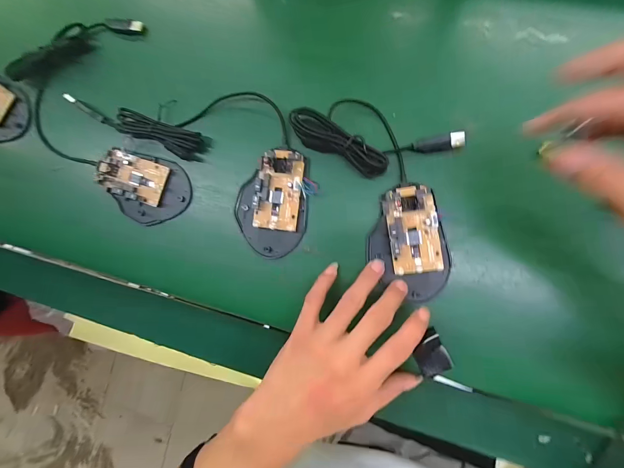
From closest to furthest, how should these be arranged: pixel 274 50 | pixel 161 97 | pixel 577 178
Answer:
pixel 577 178 < pixel 161 97 < pixel 274 50

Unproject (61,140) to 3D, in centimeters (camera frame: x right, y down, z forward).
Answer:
(-29.9, -11.2, 35.8)

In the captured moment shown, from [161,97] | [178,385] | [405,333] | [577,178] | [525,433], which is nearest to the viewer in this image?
[577,178]

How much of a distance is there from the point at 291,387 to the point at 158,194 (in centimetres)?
23.3

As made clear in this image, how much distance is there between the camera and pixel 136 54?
0.427 m

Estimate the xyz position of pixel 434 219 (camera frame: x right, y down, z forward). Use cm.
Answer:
(11.1, -1.3, 27.2)

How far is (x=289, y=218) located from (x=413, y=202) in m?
0.118

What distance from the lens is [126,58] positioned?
40.6 centimetres

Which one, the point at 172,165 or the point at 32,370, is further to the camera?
the point at 32,370

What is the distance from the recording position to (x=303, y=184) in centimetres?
29.9

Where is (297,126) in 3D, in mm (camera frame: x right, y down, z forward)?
(-14, -103, 289)

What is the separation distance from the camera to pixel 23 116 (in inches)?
13.52

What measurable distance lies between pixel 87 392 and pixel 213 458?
124.8 centimetres

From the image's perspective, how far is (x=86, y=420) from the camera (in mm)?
1164

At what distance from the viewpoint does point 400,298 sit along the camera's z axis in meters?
0.266

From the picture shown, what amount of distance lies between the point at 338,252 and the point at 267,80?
0.520m

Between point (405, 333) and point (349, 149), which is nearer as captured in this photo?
point (405, 333)

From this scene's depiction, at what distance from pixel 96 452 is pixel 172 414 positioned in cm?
37.4

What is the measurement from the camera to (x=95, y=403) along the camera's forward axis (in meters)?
1.165

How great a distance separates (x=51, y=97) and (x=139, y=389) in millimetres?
1154

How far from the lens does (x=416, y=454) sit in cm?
37.6

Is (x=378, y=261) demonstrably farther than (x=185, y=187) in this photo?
No

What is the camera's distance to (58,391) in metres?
1.256
